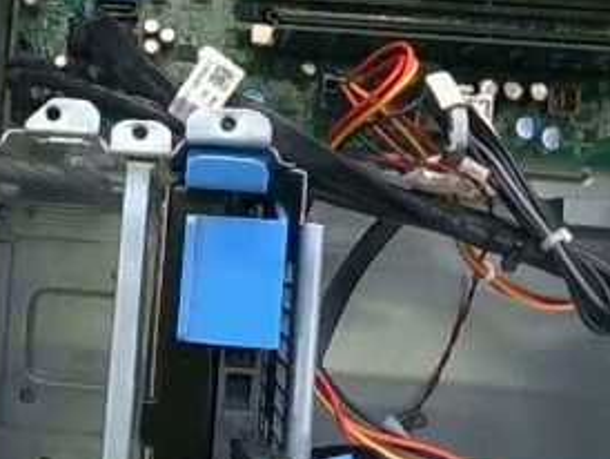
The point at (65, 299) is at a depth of 32.5cm.
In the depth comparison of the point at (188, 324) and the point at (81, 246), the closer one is the point at (188, 324).
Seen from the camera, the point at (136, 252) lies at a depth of 18.1cm.
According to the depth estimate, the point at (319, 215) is 34.1cm from the camera.
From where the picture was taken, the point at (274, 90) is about 32.2cm away.
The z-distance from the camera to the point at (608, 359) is 35.5cm.
